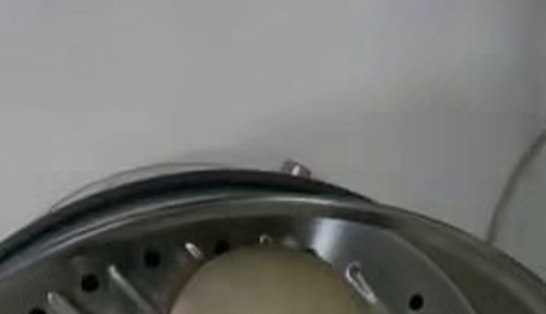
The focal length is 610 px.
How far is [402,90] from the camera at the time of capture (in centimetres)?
41.2

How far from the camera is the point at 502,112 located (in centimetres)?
43.3

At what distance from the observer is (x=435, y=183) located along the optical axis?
1.378ft

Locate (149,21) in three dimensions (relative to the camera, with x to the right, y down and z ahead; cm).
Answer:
(-7.4, -8.0, 36.8)

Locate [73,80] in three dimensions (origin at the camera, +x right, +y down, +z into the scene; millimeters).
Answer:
(-118, -44, 357)

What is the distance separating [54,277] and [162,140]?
0.164m

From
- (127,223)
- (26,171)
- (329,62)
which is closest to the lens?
(127,223)

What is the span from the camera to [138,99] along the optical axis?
1.205ft

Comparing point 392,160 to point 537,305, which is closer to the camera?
point 537,305

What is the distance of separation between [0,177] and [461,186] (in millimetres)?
299

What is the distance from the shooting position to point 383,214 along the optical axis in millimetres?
177

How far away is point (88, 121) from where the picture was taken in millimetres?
360

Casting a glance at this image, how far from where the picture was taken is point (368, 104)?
405mm

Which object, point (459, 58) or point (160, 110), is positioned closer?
point (160, 110)

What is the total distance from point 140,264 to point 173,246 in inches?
0.59

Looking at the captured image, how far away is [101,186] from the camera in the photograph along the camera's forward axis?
364mm

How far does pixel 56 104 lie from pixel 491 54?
28.7 centimetres

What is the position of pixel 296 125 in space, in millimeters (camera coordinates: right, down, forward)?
(14, -19, 394)

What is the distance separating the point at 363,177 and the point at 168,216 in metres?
0.250

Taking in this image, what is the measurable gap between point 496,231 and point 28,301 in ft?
1.083

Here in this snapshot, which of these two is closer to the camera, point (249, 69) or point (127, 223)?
point (127, 223)

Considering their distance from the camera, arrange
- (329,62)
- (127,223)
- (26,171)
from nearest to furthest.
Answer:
(127,223) → (26,171) → (329,62)

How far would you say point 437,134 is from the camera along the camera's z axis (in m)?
0.419
